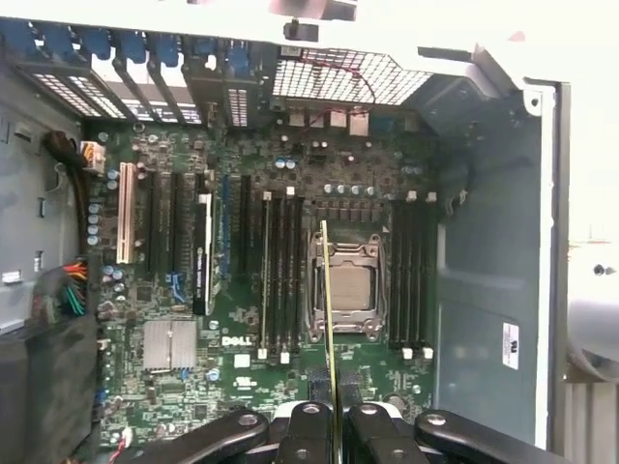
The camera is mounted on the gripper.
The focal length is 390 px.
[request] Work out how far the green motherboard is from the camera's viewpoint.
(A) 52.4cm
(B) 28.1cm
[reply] (B) 28.1cm
